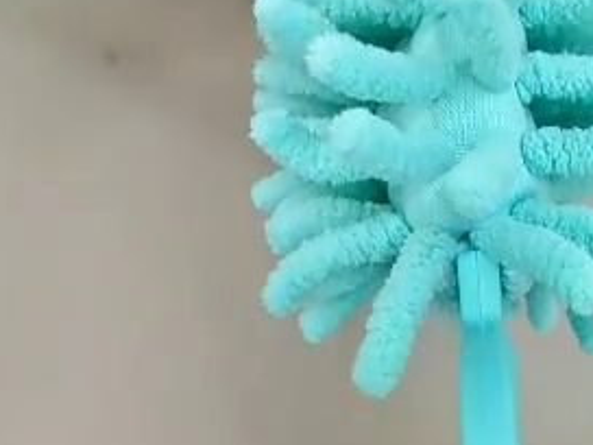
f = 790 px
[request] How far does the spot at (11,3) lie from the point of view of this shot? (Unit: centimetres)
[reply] Approx. 43.7 cm.
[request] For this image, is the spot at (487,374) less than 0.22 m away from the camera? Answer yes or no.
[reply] Yes.
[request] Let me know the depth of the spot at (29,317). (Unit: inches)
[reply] Approx. 16.2 in.
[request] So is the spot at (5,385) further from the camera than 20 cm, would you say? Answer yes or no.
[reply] Yes.
